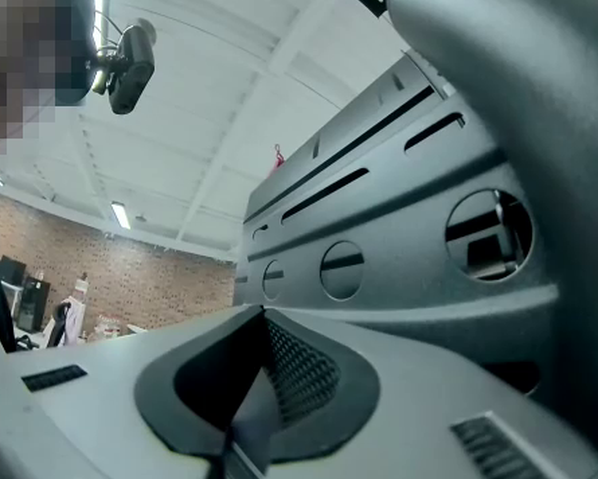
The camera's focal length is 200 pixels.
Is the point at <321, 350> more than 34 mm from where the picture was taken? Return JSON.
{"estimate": true}
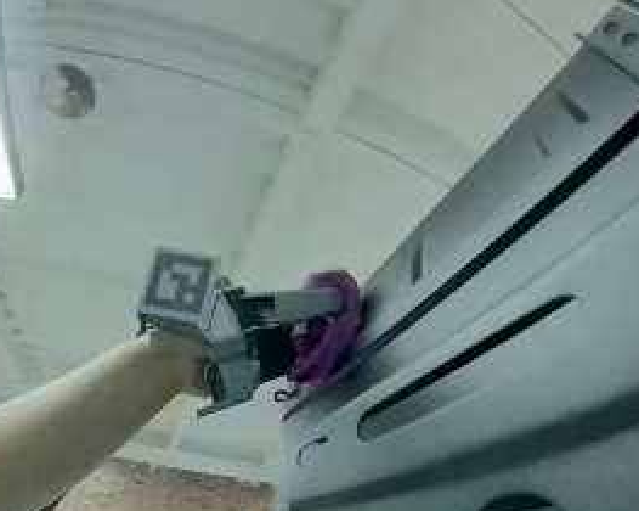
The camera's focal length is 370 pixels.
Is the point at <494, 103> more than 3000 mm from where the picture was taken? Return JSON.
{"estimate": false}
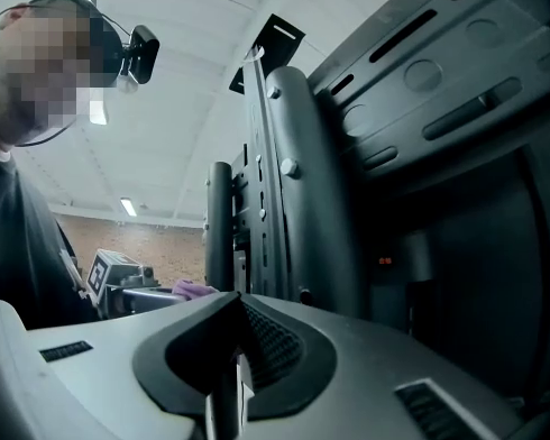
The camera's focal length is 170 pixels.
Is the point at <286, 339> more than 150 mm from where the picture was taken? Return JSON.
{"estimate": false}
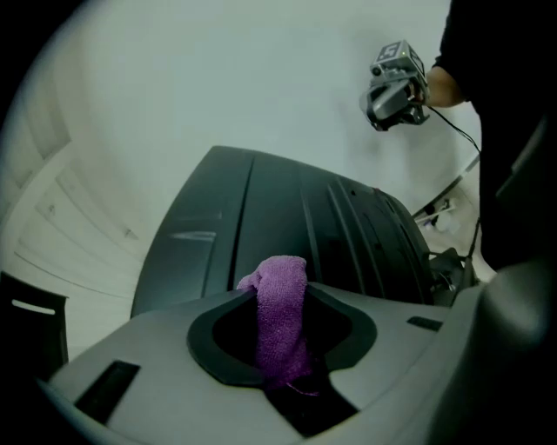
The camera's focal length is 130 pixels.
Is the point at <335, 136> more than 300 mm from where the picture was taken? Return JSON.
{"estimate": true}
